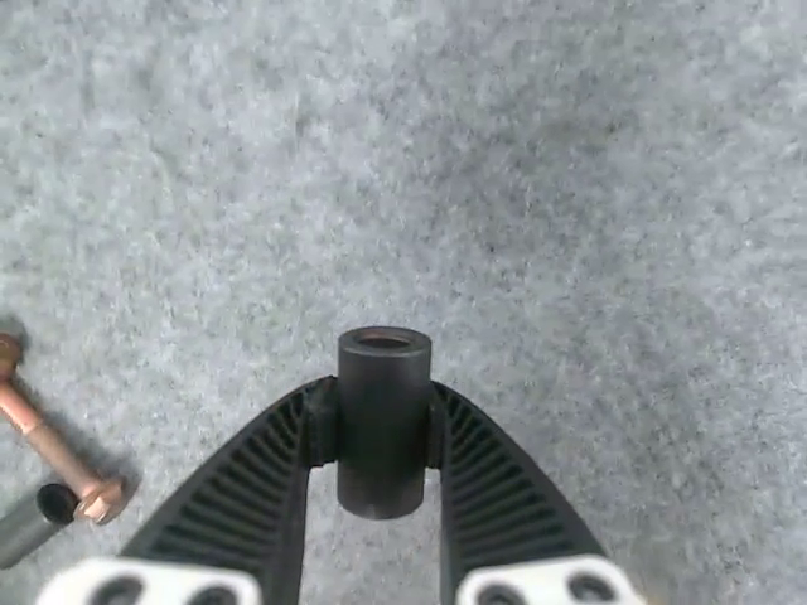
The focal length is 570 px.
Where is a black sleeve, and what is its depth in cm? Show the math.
Position in the image: (382, 448)
Opposite edges: (341, 422), (430, 422)
Size in the image = 430 - 341 = 89 px
Real size ≈ 1.9 cm
Depth = focal length * real size / size in the image = 570 * 1.9 / 89 = 12.2 cm
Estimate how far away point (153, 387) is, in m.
0.223
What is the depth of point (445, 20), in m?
0.199
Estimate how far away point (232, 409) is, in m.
0.219
